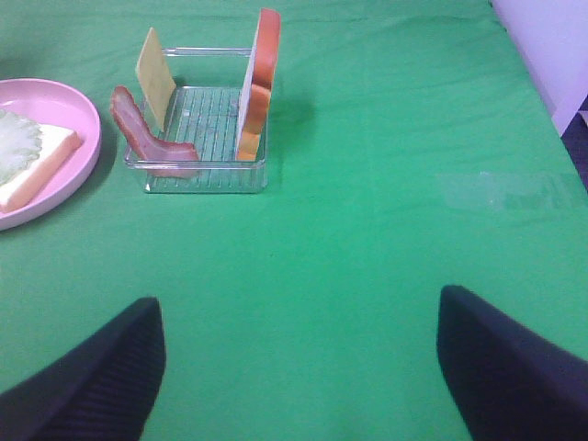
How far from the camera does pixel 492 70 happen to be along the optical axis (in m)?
0.60

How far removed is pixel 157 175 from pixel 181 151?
0.04m

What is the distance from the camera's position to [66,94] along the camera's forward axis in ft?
1.69

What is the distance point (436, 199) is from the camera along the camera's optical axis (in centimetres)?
46.0

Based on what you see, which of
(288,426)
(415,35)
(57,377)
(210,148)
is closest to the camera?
(57,377)

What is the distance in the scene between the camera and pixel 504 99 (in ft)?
1.84

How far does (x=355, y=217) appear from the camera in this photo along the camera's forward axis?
44.4 centimetres

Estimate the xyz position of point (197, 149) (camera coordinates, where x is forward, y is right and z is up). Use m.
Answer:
(0.501, -0.106, 0.060)

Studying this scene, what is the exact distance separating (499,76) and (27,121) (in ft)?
1.82

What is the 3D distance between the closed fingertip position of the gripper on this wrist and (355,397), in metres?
0.25

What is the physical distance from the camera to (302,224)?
0.44m

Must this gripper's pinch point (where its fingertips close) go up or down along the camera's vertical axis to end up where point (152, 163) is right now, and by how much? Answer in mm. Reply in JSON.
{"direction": "up", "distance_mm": 71}

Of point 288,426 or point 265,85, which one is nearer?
point 288,426

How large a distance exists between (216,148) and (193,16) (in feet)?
0.91

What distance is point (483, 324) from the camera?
102 millimetres

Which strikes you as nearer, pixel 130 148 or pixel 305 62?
pixel 130 148

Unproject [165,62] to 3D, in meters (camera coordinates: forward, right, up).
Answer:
(0.546, -0.151, 0.167)

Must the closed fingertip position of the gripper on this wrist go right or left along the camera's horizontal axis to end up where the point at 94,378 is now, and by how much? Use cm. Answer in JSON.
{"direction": "left", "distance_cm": 3.9}

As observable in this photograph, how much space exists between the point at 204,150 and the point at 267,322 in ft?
0.70

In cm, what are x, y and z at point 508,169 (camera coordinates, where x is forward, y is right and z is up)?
(48.8, 22.6, 3.7)

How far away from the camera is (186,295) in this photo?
0.39 meters

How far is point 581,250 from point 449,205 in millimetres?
120

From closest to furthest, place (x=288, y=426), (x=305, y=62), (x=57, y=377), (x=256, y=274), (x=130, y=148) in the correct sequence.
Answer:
(x=57, y=377), (x=288, y=426), (x=256, y=274), (x=130, y=148), (x=305, y=62)

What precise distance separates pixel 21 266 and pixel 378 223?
0.32m

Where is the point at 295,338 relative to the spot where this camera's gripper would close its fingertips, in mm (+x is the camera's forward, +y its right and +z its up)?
(245, 1, -75)

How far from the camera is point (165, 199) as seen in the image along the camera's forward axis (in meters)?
0.46

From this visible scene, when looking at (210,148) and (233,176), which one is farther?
(210,148)
